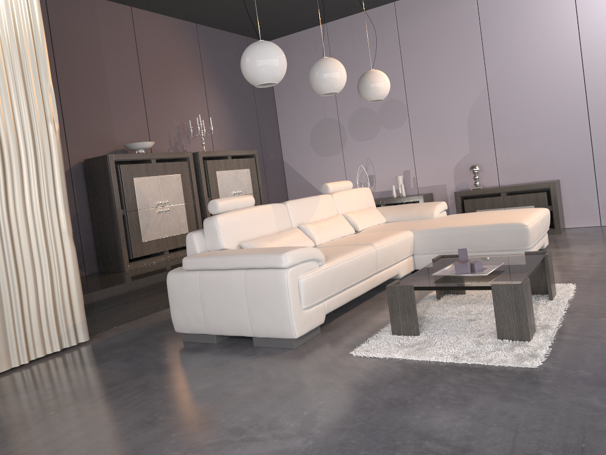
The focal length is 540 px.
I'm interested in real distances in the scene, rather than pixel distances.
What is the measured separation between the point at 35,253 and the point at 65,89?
2.15 meters

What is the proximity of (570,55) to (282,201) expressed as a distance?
408 centimetres

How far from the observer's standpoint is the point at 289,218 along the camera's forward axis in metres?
4.09

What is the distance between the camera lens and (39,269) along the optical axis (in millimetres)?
3432

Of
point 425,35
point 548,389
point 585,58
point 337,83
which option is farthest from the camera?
point 425,35

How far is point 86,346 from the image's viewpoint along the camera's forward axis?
3592 mm

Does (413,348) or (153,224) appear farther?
(153,224)

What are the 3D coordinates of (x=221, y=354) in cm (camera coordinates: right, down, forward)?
(-45, 70, 303)

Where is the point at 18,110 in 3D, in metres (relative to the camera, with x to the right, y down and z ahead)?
(-1.80, -0.74, 3.36)

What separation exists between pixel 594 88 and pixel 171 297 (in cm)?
491

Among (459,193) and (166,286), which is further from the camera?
(459,193)

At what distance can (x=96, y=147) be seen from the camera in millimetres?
5184

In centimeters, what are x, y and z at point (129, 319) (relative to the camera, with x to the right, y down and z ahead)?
(-134, 71, 418)

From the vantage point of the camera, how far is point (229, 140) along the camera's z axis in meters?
6.86

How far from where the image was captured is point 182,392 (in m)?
2.52

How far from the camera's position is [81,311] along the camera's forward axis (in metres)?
3.67

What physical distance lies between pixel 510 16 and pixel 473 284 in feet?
14.6

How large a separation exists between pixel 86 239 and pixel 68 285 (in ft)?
5.09

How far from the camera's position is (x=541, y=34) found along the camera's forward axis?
5797 mm

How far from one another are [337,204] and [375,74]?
1.25 meters

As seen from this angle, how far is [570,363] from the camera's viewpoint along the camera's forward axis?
7.38 ft

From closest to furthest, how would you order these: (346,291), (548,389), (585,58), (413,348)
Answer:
(548,389)
(413,348)
(346,291)
(585,58)

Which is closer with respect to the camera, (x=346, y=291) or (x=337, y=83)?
(x=346, y=291)
